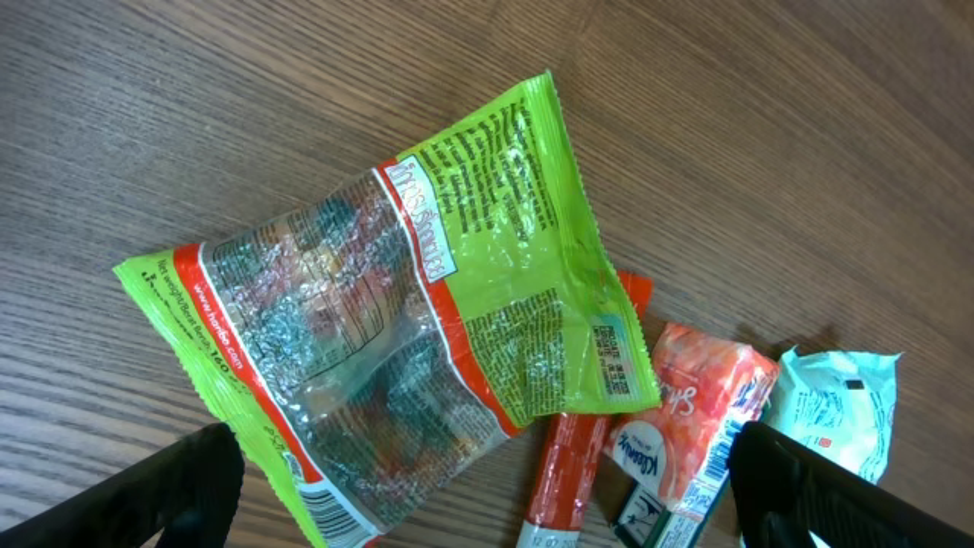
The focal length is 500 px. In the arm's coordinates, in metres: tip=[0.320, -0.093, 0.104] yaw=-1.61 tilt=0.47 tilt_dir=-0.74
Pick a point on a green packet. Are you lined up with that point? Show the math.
Green packet: at (411, 318)
Where the gripper would land: (406, 340)
Offset right in the image ≈ 0.002 m
Offset up in the image ≈ 0.008 m
Image right, in the arm's axes = (cos(yaw), sin(yaw)) = (cos(-1.61), sin(-1.61)) = (-0.039, -0.999)
Image up, in the arm's axes = (-sin(yaw), cos(yaw)) = (0.999, -0.039)
Move = offset right × image right + offset up × image up = 0.002 × (-0.039, -0.999) + 0.008 × (0.999, -0.039) = (0.008, -0.002) m
New position = tip + move = (0.320, -0.093) + (0.008, -0.002) = (0.328, -0.095) m
Distance to move = √(0.008² + (-0.002)²) = 0.008 m
Lined up (within 0.02 m)? 0.008 < 0.02, so yes
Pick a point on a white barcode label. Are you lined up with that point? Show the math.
White barcode label: at (343, 519)
Where the gripper would land: (406, 340)
Offset right in the image ≈ -0.024 m
Offset up in the image ≈ -0.068 m
Image right, in the arm's axes = (cos(yaw), sin(yaw)) = (cos(-1.61), sin(-1.61)) = (-0.039, -0.999)
Image up, in the arm's axes = (-sin(yaw), cos(yaw)) = (0.999, -0.039)
Move = offset right × image right + offset up × image up = -0.024 × (-0.039, -0.999) + (-0.068) × (0.999, -0.039) = (-0.067, 0.027) m
New position = tip + move = (0.320, -0.093) + (-0.067, 0.027) = (0.253, -0.066) m
Distance to move = √((-0.067)² + 0.027²) = 0.072 m
Lined up (within 0.02 m)? 0.072 ≥ 0.02, so no
